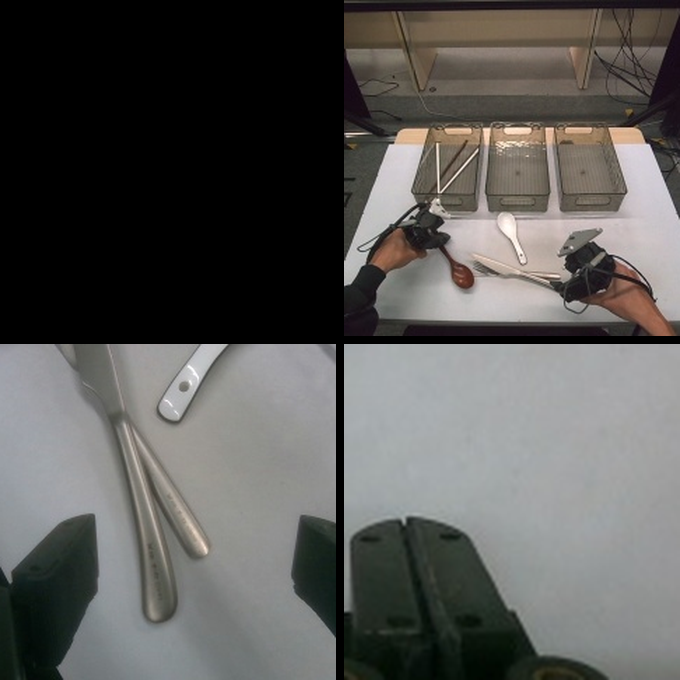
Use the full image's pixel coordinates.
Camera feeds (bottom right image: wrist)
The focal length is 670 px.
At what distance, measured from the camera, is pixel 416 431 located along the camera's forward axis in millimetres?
116

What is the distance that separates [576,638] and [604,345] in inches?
2.02

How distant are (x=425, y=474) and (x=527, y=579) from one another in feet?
0.080

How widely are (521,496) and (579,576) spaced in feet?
0.054

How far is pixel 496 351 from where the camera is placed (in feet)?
0.397

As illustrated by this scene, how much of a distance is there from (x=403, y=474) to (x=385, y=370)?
0.019 metres

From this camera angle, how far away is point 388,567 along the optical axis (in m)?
0.085

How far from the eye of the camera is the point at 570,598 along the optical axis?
11.5 centimetres

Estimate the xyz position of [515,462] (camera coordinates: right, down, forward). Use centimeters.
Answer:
(0.0, -0.8, 11.8)

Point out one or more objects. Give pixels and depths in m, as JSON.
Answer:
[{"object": "desk", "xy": [623, 357], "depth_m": 0.125}]

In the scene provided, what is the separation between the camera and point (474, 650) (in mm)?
74

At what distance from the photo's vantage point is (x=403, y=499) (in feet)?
0.371

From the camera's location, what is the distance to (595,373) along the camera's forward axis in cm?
12.4

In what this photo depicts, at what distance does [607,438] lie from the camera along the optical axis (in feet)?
0.400

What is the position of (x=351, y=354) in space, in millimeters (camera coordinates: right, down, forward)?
(-28, -28, 116)
